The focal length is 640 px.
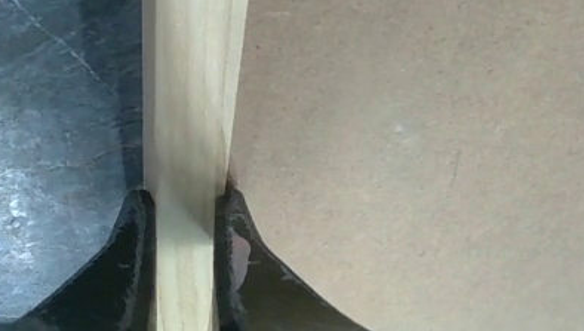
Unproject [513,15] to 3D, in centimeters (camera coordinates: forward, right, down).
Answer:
(13.8, 4.5, -3.1)

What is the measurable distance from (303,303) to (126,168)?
2.87 inches

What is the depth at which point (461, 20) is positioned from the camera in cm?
13.5

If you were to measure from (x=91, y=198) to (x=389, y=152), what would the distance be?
0.238 feet

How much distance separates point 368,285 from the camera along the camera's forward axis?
0.21m

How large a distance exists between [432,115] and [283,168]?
3.7 cm

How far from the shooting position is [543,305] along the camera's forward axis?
260mm

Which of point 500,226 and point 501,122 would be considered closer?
point 501,122

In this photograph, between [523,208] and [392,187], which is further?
[523,208]

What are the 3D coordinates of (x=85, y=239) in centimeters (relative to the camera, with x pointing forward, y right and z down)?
(15.8, -5.2, 1.9)

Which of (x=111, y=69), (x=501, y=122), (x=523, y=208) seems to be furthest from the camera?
(x=523, y=208)

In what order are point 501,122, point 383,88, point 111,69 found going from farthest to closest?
1. point 501,122
2. point 383,88
3. point 111,69

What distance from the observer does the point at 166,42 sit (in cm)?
11.6

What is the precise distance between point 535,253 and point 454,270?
0.03 metres

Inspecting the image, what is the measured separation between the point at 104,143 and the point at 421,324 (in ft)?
0.48

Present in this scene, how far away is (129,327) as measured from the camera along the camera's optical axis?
73 mm

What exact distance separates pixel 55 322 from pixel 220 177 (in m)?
0.07

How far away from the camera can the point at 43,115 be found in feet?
0.41

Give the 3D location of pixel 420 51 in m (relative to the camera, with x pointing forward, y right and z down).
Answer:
(0.138, 0.026, -0.024)

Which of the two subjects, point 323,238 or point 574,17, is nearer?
point 574,17

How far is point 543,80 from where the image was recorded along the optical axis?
0.517ft

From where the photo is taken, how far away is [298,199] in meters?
0.17

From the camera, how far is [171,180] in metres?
0.14
